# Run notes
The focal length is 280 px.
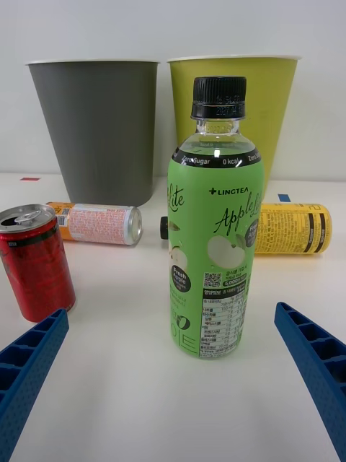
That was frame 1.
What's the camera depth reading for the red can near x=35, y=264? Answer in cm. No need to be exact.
24 cm.
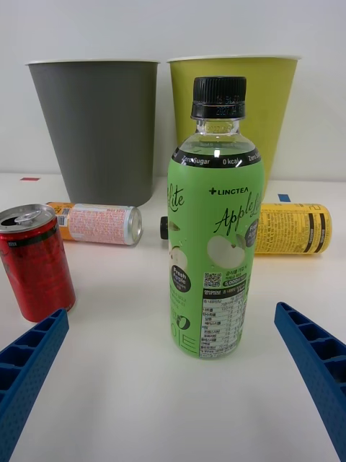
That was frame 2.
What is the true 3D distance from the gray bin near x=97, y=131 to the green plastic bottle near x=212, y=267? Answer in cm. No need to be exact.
31 cm.
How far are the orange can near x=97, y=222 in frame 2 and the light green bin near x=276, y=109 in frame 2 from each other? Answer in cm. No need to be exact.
31 cm.
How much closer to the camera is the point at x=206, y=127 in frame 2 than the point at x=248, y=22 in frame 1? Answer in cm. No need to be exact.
31 cm.
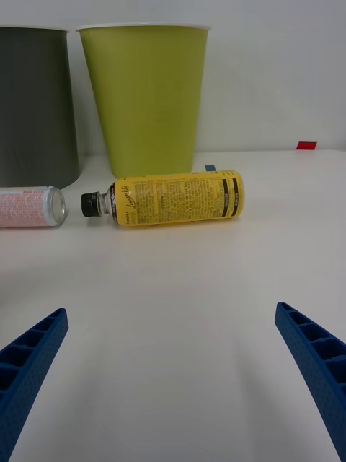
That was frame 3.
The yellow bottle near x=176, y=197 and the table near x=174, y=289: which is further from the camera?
The yellow bottle.
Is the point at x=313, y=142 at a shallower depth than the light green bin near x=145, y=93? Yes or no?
No.
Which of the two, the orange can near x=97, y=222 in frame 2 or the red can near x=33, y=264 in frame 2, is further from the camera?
The orange can.
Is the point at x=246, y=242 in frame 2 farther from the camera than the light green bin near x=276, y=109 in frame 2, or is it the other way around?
The light green bin near x=276, y=109 in frame 2.
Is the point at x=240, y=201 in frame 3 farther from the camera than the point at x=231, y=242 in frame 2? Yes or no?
Yes.
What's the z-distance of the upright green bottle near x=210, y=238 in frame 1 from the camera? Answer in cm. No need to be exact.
17 cm.
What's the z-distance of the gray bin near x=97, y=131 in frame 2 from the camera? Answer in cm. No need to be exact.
41 cm.
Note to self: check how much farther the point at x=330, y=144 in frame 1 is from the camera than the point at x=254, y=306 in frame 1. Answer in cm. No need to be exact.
27 cm.
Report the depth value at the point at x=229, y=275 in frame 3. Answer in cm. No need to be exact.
30 cm.
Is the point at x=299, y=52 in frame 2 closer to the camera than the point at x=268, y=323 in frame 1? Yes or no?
No.
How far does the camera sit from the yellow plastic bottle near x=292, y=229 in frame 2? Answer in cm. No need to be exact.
33 cm.
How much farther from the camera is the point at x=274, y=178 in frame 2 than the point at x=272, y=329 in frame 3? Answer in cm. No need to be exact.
37 cm.
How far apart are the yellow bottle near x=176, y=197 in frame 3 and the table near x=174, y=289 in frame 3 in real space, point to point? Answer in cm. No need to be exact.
12 cm.
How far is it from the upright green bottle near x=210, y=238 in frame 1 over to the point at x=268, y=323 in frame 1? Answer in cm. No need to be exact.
14 cm.
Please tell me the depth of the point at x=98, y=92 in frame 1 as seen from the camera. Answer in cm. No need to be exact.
38 cm.
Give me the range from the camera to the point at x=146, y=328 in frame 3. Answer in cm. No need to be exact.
24 cm.
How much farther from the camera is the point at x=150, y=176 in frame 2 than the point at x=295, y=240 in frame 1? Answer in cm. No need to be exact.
19 cm.
